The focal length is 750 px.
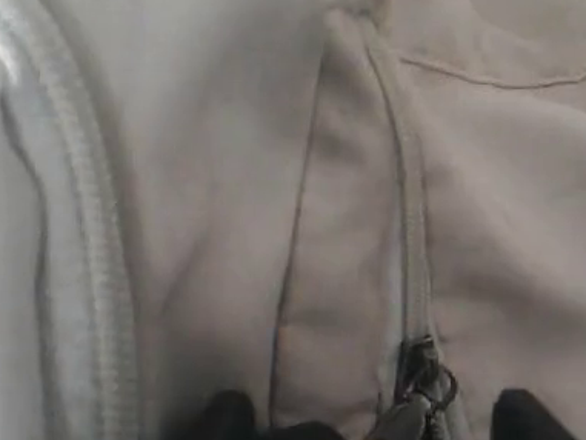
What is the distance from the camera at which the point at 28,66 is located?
0.322 feet

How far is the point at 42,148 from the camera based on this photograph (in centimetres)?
9.8

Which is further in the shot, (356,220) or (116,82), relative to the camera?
(356,220)

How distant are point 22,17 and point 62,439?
5.2 cm

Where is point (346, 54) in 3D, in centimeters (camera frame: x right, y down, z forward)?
(1.1, -3.4, 15.6)

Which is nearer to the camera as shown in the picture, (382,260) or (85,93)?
(85,93)

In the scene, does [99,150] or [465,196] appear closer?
[99,150]

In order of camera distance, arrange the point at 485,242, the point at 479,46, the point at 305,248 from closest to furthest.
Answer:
the point at 305,248 < the point at 485,242 < the point at 479,46

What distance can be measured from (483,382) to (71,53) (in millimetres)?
117

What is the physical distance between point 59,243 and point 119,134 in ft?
0.059

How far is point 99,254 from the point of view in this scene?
99mm

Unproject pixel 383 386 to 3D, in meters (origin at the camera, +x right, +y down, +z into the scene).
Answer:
(0.018, 0.034, 0.152)

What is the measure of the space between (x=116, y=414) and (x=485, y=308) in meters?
0.103

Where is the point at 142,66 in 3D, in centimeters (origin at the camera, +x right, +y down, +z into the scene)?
(-2.2, -2.2, 11.3)

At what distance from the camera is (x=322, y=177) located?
149 mm

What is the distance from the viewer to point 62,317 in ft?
0.319

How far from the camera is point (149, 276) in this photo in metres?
0.108

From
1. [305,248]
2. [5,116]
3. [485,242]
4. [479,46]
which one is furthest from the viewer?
[479,46]

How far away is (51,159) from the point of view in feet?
0.323

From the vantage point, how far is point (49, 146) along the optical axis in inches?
3.88

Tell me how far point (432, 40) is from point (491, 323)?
80mm

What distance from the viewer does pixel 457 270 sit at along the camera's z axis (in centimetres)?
17.3

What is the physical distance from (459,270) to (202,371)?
0.255 ft
